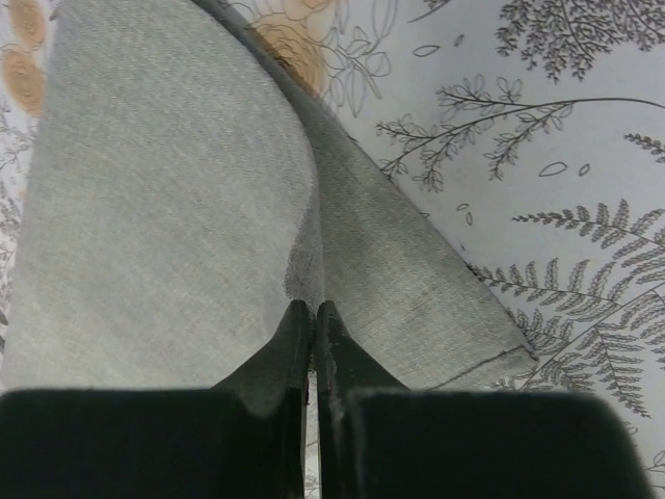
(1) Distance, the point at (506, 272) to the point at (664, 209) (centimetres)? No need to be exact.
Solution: 5 cm
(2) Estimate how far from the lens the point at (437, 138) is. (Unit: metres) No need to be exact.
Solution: 0.17 m
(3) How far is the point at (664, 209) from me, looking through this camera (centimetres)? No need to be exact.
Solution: 14 cm
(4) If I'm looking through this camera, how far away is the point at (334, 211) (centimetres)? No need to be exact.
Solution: 20 cm
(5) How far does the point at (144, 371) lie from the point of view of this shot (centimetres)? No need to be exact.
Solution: 35 cm
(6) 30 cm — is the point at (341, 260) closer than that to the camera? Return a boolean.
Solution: true
